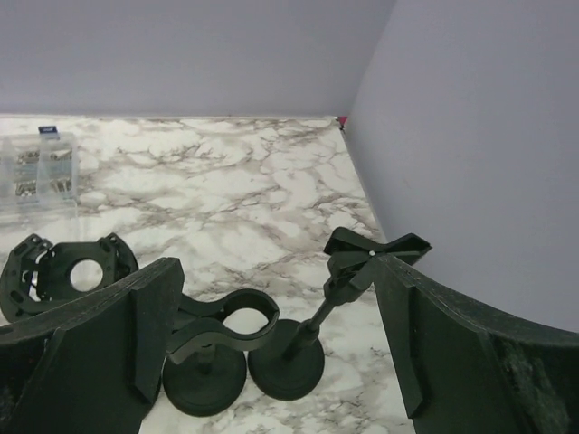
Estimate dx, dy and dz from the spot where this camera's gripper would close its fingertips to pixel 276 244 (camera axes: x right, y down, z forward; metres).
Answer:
(-0.020, 0.024, 0.459)

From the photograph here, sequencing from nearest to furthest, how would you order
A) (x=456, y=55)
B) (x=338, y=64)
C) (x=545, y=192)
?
1. (x=545, y=192)
2. (x=456, y=55)
3. (x=338, y=64)

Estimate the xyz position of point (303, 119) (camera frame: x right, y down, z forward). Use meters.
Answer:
(0.026, -0.224, 0.801)

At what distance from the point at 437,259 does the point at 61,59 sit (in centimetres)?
70.6

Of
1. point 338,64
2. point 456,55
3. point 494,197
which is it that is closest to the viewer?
point 494,197

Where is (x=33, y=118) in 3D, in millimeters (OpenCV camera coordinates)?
(-478, -185, 649)

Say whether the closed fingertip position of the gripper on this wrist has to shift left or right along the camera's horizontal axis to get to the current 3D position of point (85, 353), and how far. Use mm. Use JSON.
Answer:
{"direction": "left", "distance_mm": 41}

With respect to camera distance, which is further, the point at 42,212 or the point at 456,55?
the point at 42,212

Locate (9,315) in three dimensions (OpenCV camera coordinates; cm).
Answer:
(-22.9, 7.8, 28.4)

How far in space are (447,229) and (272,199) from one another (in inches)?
11.90

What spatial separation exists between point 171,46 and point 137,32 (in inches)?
2.25

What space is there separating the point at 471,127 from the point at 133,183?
0.55 meters

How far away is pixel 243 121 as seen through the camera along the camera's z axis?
2.485 ft

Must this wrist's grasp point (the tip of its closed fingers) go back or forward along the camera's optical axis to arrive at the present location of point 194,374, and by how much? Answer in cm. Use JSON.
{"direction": "forward", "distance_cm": 30.9}

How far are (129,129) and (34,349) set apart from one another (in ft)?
2.29

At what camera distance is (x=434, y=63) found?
1.826ft

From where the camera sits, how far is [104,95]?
2.159ft

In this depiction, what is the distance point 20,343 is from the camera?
0.207ft

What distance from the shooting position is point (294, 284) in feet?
1.89

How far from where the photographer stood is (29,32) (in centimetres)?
54.0

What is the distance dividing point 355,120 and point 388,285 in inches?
28.99

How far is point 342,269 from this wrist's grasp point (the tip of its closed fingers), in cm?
11.6

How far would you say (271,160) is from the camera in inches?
28.05

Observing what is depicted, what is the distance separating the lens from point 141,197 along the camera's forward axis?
604 mm

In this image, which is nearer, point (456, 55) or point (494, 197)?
point (494, 197)

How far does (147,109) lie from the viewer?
27.76 inches
